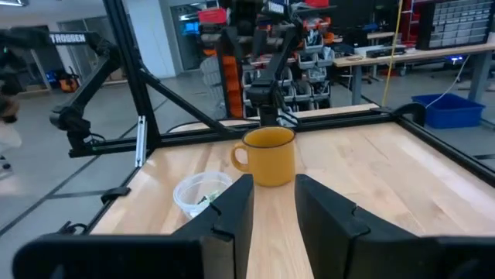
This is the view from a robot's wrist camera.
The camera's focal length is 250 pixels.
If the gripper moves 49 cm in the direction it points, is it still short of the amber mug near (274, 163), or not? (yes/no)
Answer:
No
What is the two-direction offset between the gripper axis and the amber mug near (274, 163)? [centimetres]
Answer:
Right by 3.7 cm, down by 15.3 cm
